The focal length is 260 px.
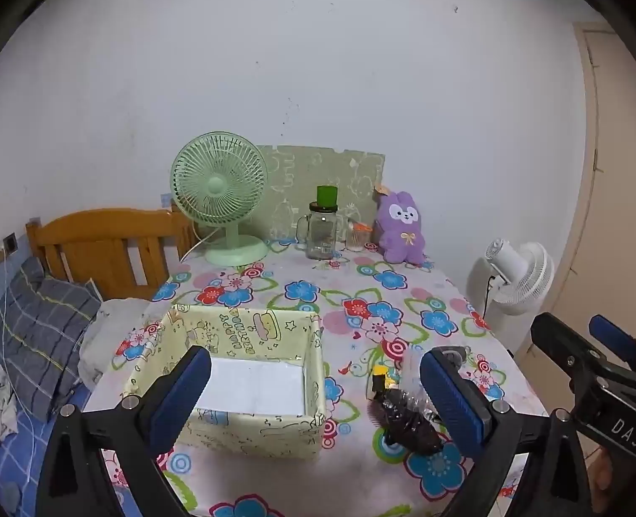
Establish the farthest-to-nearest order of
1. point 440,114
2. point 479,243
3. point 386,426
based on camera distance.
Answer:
point 479,243, point 440,114, point 386,426

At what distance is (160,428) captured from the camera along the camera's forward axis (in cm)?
5.6

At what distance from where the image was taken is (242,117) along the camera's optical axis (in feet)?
2.073

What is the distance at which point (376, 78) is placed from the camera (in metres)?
0.605

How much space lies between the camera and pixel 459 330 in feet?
1.445

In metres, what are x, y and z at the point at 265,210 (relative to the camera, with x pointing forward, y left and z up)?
(0.758, 0.157, 0.144)

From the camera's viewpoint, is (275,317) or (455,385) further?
(275,317)

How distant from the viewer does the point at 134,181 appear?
25.99 inches

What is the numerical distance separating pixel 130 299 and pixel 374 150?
81.5 cm

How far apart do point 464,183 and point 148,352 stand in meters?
0.939

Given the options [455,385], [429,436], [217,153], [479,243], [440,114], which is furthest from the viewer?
[479,243]

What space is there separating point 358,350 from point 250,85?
71.3 cm

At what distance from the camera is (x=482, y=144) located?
2.285 ft

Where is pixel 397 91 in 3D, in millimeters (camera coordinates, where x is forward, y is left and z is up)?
(624, -234, 499)

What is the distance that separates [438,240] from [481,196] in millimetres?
240

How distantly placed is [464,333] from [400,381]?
0.238 meters

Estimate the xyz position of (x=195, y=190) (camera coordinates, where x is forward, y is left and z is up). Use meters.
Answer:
(0.487, 0.254, 0.146)

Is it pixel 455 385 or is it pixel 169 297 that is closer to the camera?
pixel 455 385

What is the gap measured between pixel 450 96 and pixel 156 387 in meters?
0.927

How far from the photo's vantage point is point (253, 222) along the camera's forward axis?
2.523 feet

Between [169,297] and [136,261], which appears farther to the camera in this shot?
[136,261]

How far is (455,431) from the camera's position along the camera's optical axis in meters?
0.066

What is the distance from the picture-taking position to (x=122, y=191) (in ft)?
2.182
